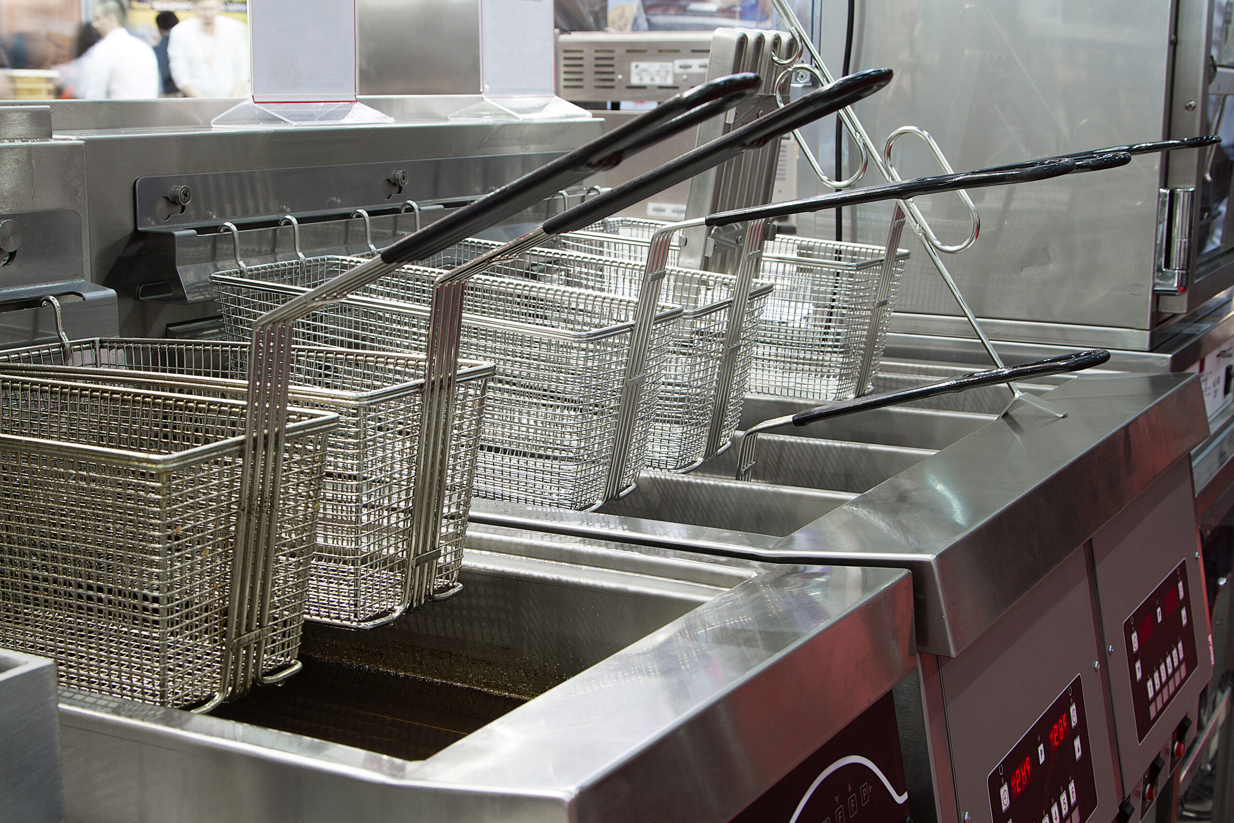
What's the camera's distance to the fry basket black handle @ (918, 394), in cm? 133.7 centimeters
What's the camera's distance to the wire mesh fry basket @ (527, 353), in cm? 122.8 centimeters
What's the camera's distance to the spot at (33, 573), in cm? 98.1 centimeters
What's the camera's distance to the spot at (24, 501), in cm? 97.1 centimeters
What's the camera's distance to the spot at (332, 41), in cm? 148.8 centimeters
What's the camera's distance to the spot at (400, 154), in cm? 155.7 centimeters
